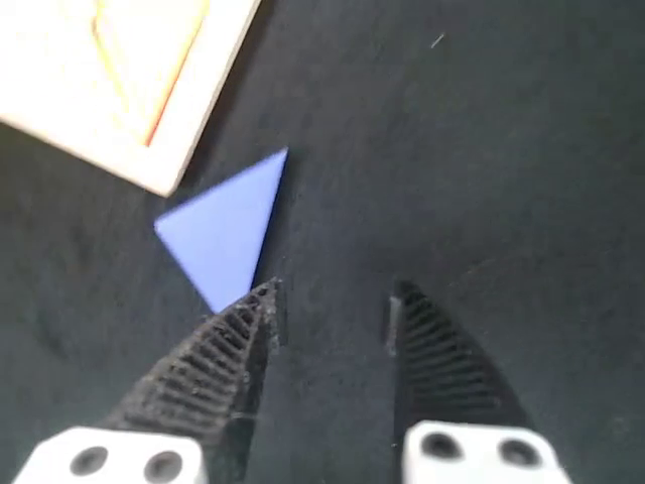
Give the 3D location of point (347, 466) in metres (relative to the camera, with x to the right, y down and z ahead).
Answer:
(0.013, 0.096, 0.191)

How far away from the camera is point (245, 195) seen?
0.144 m

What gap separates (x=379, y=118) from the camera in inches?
5.81

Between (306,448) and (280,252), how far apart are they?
0.086 m

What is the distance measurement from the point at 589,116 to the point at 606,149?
13 millimetres

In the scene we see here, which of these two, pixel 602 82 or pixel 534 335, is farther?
pixel 534 335

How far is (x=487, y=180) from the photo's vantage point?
154 mm

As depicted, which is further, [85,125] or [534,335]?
[534,335]

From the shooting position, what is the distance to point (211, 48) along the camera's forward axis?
13.4 cm

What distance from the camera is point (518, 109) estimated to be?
0.148 metres

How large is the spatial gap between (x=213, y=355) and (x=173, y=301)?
7.1cm

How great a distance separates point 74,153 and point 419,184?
0.374ft

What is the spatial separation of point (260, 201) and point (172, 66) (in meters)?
0.048

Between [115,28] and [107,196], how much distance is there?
5.2 centimetres

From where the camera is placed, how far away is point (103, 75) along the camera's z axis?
0.457ft

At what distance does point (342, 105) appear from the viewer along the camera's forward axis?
0.146m

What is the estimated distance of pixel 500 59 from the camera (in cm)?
14.3

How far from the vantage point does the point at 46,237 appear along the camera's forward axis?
0.158 meters

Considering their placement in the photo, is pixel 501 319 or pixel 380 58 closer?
pixel 380 58

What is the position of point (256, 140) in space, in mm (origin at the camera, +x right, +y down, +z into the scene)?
(-20, -31, 149)

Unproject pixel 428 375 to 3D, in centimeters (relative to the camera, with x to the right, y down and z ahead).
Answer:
(2.3, 2.9, 9.4)
